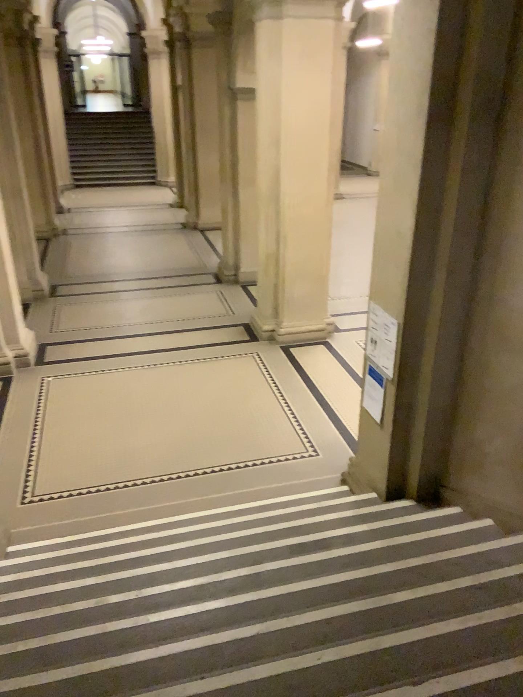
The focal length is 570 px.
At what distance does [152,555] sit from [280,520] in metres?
0.96

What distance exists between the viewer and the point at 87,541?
412cm

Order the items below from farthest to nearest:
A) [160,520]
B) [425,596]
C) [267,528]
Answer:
1. [160,520]
2. [267,528]
3. [425,596]

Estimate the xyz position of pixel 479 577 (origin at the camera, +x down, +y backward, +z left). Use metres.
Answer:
(1.16, -2.81, -1.07)

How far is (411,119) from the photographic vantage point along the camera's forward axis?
11.4 feet

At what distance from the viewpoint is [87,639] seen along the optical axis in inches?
104

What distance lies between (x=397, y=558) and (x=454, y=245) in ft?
6.11

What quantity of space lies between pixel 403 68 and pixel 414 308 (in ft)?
4.78

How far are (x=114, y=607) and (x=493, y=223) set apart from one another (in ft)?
9.68

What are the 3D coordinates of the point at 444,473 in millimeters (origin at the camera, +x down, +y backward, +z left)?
(945, -4086, -1305)

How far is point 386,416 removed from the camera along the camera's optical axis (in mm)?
4184

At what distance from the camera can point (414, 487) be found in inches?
165

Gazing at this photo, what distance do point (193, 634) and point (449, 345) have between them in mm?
2326

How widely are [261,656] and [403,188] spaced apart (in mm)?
2763

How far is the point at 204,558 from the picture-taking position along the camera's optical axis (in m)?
3.52

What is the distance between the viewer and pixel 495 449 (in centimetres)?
344

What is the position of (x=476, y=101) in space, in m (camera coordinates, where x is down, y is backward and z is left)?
(-1.32, -3.16, -1.19)

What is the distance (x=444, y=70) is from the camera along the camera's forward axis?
10.5 feet

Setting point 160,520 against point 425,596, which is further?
point 160,520

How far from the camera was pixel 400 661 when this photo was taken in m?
2.15

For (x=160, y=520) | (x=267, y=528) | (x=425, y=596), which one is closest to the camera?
(x=425, y=596)

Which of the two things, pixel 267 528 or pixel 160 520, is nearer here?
pixel 267 528
